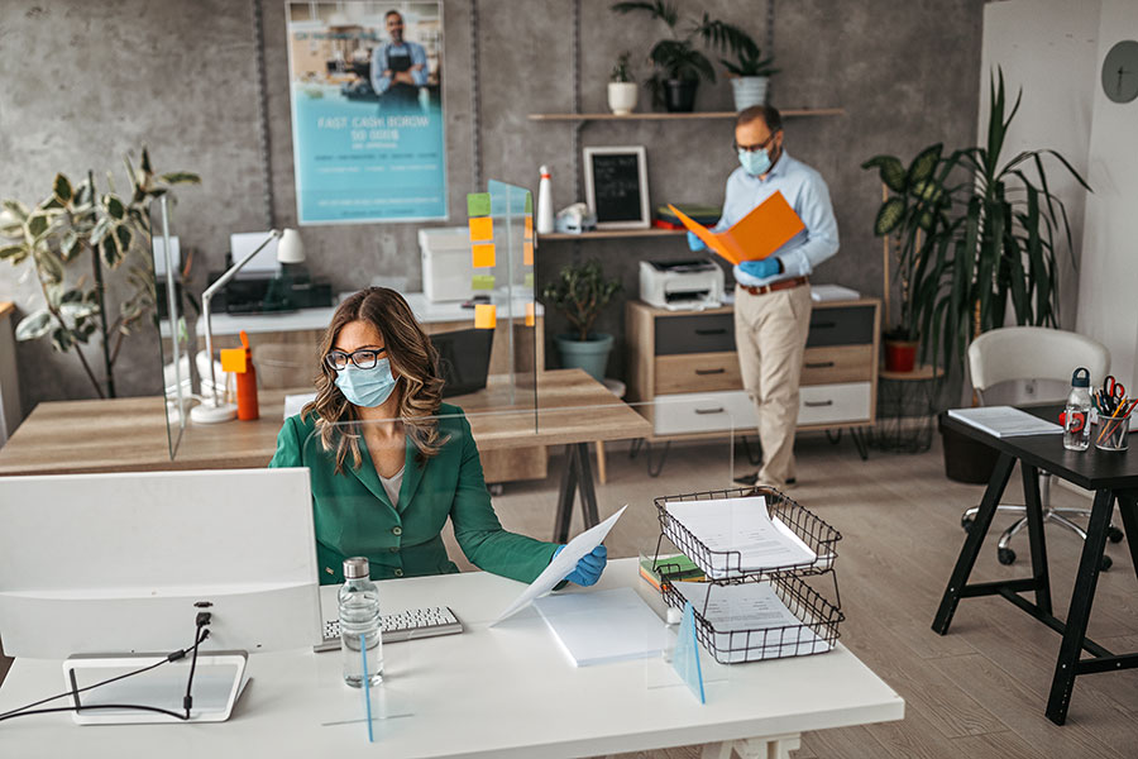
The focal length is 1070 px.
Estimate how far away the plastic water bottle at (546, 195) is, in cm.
496.9
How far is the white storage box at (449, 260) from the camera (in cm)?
459.8
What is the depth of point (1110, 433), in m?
2.916
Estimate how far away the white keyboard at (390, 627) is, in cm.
185.9
